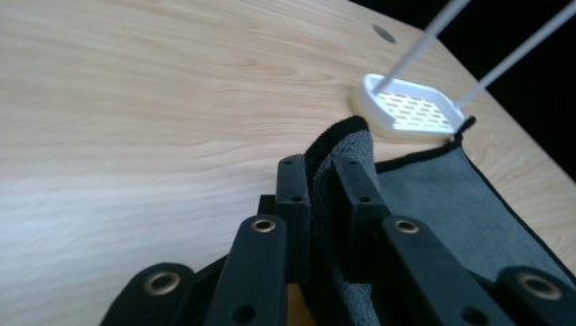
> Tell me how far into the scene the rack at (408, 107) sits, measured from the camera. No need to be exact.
Roughly 33 centimeters.
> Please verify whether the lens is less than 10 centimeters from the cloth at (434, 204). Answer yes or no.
No.
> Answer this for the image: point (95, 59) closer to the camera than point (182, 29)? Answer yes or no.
Yes.
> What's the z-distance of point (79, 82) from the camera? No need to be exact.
Roughly 17 centimeters.
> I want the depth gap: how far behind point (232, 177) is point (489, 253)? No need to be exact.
Roughly 7 centimeters.
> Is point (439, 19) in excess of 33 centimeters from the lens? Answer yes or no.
No.
